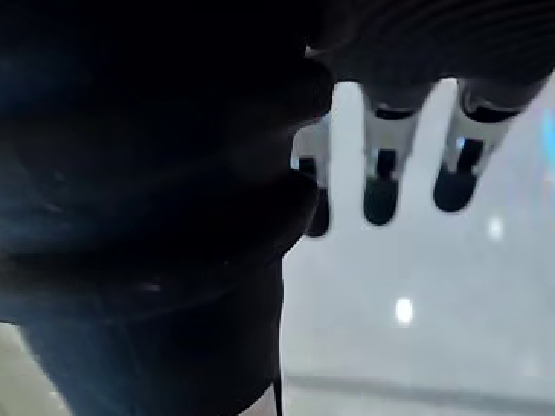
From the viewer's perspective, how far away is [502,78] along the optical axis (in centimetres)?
9.2

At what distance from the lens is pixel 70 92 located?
0.049 meters

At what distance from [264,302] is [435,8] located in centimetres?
5.5

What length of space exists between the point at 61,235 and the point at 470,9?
0.226ft

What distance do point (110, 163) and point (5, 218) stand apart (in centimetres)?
1.5

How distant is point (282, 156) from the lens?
2.62 inches

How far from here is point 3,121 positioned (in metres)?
0.050

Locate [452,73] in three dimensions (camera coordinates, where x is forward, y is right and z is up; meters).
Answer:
(0.093, 0.035, 0.027)

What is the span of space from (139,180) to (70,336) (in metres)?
0.026

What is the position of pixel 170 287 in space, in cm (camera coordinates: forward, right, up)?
(5.8, -1.3, -1.0)

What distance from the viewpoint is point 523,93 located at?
9.9cm

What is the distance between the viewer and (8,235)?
0.190ft

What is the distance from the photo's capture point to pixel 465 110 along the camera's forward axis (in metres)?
0.116

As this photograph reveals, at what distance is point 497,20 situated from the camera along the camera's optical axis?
7.7 centimetres

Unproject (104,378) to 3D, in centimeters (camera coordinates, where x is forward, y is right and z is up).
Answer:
(6.7, -2.4, -2.4)

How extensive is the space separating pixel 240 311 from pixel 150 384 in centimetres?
1.7

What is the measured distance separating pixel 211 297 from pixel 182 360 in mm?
12

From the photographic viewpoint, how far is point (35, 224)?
0.056 meters
